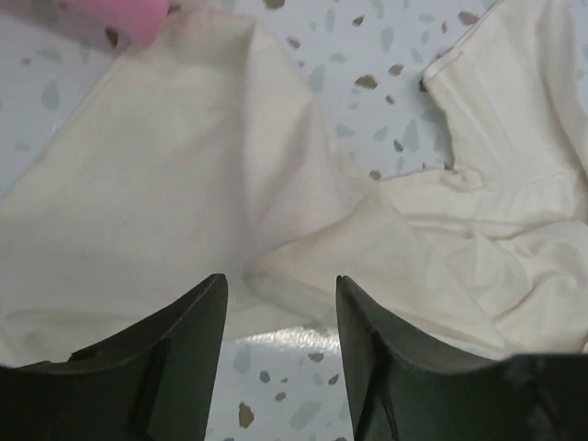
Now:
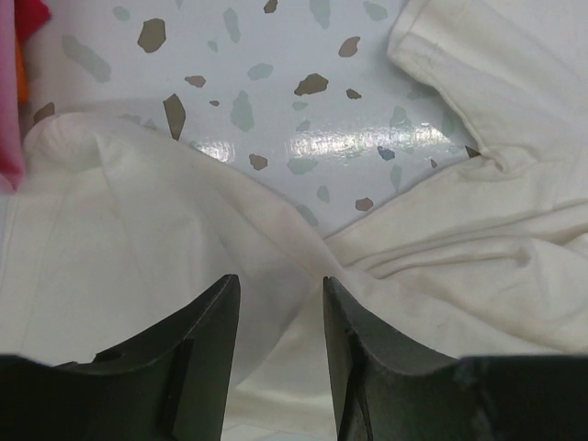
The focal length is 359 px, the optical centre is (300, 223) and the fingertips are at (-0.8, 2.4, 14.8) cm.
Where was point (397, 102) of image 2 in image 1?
[414, 116]
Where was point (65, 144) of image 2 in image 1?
[208, 28]
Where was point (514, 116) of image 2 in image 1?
[478, 151]
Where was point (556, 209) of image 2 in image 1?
[483, 221]
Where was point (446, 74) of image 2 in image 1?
[452, 108]
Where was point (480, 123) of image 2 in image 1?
[461, 146]
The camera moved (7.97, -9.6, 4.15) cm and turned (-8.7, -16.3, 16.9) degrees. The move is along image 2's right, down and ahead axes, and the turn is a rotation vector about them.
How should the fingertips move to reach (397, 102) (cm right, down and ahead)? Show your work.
Match in image 1: (414, 116)
Lens distortion: small
With the camera's turn undone = (414, 116) rotated by (8.7, 16.3, -16.9) degrees = (498, -19)
Parallax in y = -19 - 102 = -121 px
Pixels from centre = -19 - 223 = -242 px
Depth = (focal length * move down - pixels from centre * move ahead) / parallax = (359 * (-9.6) - (-242) * 4.15) / (-121) = (-3446.4 - (-1004.3)) / (-121) = -2442.1 / (-121) = 20.2 cm
Right of the camera = (x - centre x) * depth / focal length = (397 - 300) * 20.2 / 359 = 5.5 cm
Down from the camera = (y - centre y) * depth / focal length = (102 - 223) * 20.2 / 359 = -6.8 cm
Offset = (right, down, depth) - fingertips = (5.5, -6.8, 20.2) - (-0.8, 2.4, 14.8) = (6.3, -9.2, 5.4) cm
Would the fingertips close on that exact spot? no
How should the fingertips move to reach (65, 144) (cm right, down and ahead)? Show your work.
Match in image 1: (208, 28)
Lens distortion: small
With the camera's turn undone = (208, 28) rotated by (8.7, 16.3, -16.9) degrees = (245, -12)
Parallax in x = 245 - 65 = 180 px
Pixels from centre = 245 - 300 = -55 px
Depth = (focal length * move right - pixels from centre * move ahead) / parallax = (359 * 7.97 - (-55) * 4.15) / 180 = (2861.23 - (-228.25)) / 180 = 3089.48 / 180 = 17.2 cm
Right of the camera = (x - centre x) * depth / focal length = (65 - 300) * 17.2 / 359 = -11.3 cm
Down from the camera = (y - centre y) * depth / focal length = (144 - 223) * 17.2 / 359 = -3.8 cm
Offset = (right, down, depth) - fingertips = (-11.3, -3.8, 17.2) - (-0.8, 2.4, 14.8) = (-10.5, -6.2, 2.4) cm
Would the fingertips close on that exact spot? no
